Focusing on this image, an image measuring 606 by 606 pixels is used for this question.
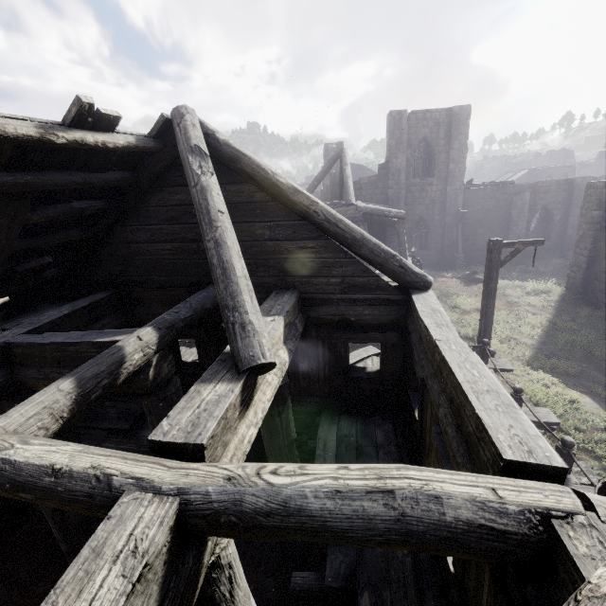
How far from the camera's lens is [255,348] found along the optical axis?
3.16 m

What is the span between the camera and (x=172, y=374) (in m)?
4.57

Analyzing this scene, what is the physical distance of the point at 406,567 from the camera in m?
4.16

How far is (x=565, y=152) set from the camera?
232ft

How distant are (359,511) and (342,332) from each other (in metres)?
4.70

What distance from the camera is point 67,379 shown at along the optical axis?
122 inches

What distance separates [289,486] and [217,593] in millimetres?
1472

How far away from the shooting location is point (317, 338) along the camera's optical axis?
21.6ft

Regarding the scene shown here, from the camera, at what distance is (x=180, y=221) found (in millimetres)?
6070

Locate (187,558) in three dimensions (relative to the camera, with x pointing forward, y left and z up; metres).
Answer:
(1.94, 0.74, -1.63)

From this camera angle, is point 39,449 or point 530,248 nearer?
point 39,449

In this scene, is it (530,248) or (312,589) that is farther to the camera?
(530,248)

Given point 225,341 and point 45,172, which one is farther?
point 225,341

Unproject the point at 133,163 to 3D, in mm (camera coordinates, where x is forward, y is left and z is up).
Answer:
(5484, 3076, 2528)

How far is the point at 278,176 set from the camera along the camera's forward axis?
5375 millimetres

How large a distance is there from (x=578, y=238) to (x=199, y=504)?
21674 millimetres

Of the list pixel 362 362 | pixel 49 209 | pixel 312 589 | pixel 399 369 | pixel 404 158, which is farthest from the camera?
pixel 404 158

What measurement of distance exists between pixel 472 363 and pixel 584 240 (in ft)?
60.2

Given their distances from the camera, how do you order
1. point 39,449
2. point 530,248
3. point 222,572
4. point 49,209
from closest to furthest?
1. point 39,449
2. point 222,572
3. point 49,209
4. point 530,248

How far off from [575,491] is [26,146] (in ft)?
19.9

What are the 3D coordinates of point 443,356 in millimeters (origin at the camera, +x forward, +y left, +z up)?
(3477, -1613, -614)

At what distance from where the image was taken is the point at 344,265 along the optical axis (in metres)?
5.77

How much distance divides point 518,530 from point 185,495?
74.8 inches
